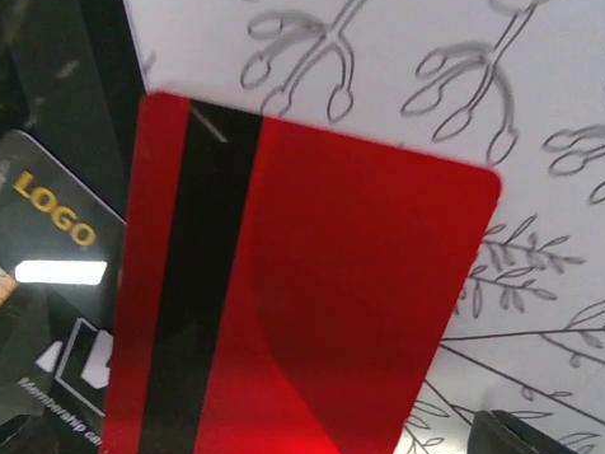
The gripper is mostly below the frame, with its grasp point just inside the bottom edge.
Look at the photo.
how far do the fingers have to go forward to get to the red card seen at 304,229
About 8 mm.
